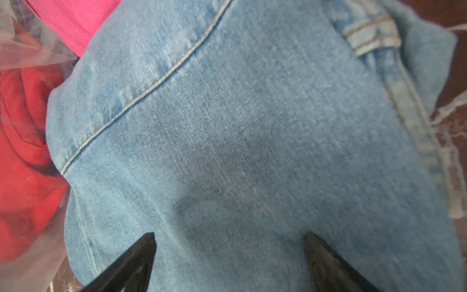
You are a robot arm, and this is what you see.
wrist-cam gripper alignment to the denim seen at (237, 131): right: 0.4 centimetres, up: 5.3 centimetres
the denim seen at (237, 131) camera distance: 9.4 centimetres
